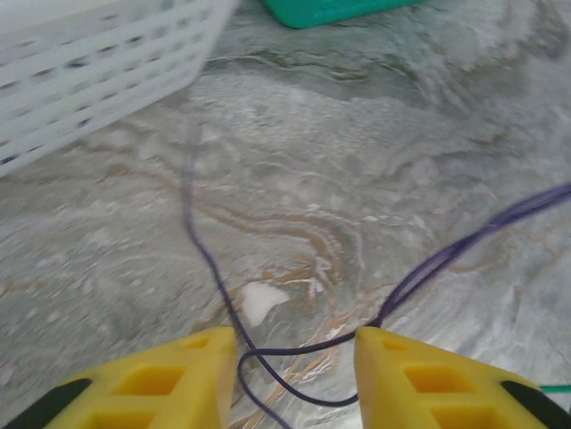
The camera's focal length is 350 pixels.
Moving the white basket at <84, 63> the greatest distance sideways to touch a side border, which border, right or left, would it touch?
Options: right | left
right
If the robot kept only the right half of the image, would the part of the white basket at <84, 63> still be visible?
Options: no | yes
no
